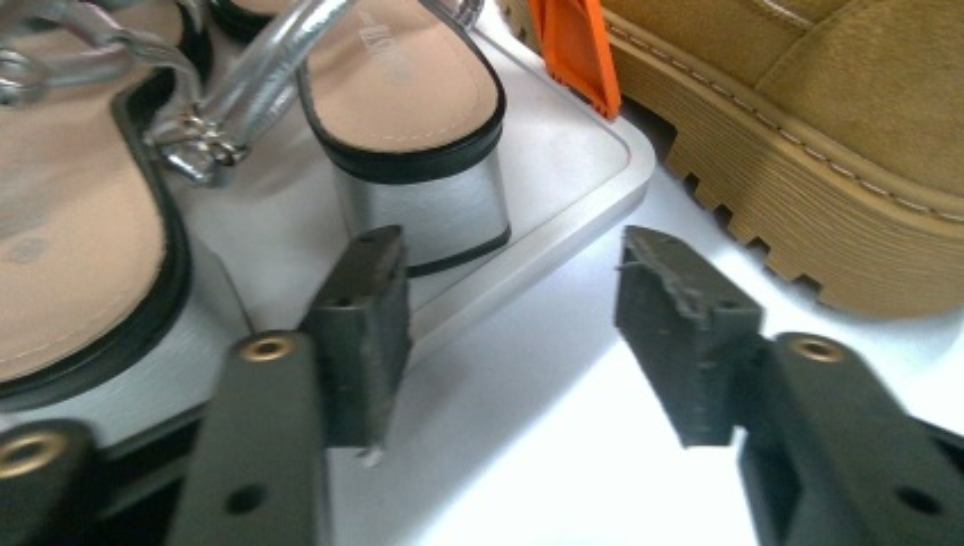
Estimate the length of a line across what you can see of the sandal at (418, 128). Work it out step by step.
True size ≈ 4.6 cm
Edges: (332, 160), (503, 97)
Size in pixels = sqrt((503 - 332)^2 + (160 - 97)^2) = 182 px
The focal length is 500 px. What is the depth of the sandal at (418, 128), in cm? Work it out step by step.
Depth = focal length * true size / size in pixels = 500 * 4.6 / 182 = 12.6 cm
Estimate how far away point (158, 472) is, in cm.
6.3
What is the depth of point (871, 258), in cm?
14.4
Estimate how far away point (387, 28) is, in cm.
14.6
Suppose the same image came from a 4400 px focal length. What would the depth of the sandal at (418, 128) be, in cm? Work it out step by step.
Depth = focal length * true size / size in pixels = 4400 * 4.6 / 182 = 111.2 cm
